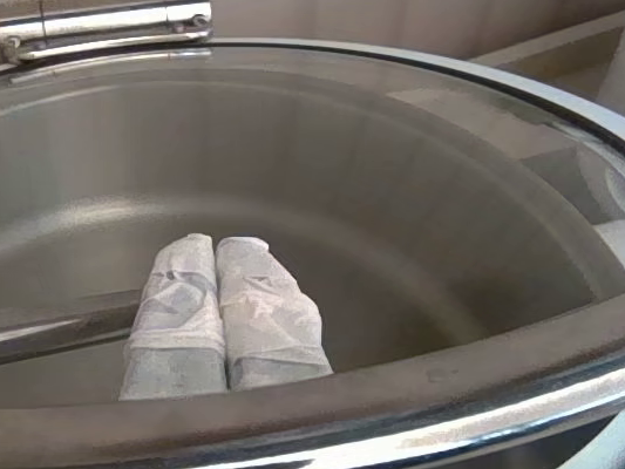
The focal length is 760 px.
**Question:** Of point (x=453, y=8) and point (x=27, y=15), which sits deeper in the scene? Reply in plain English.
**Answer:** Point (x=453, y=8) is more distant.

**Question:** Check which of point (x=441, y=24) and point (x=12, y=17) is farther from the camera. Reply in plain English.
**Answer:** The more distant is point (x=441, y=24).

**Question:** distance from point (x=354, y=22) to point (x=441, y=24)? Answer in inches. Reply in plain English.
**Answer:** The distance is about 3.0 inches.

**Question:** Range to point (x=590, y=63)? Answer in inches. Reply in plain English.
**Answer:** About 24.9 inches from the camera.

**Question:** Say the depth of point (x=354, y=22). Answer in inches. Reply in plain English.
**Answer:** Maybe 21.1 inches.

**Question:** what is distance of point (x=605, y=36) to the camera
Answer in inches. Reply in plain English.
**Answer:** 24.9 inches.

